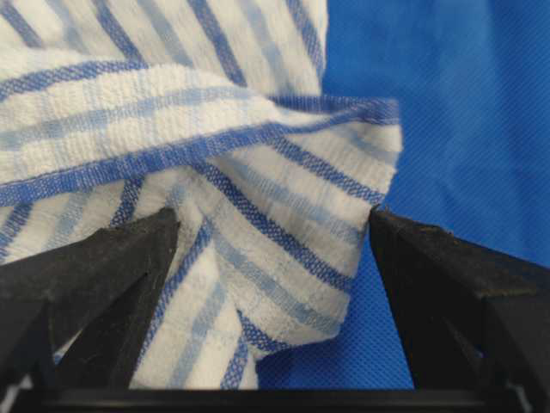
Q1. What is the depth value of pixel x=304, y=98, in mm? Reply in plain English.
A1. The range from the camera to pixel x=304, y=98 is 171 millimetres.

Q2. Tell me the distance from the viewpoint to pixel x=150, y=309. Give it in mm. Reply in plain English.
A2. The camera sees pixel x=150, y=309 at a depth of 145 millimetres.

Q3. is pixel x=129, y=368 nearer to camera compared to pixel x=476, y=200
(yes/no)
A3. yes

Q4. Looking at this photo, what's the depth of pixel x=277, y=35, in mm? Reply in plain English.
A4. Pixel x=277, y=35 is at a depth of 173 millimetres.

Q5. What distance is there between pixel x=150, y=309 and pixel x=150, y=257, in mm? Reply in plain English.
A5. From pixel x=150, y=309 to pixel x=150, y=257 it is 14 millimetres.

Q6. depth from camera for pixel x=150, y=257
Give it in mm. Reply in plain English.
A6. The distance from the camera to pixel x=150, y=257 is 142 millimetres.

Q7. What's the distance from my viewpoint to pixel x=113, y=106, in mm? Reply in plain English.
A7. From where the picture was taken, pixel x=113, y=106 is about 148 millimetres away.

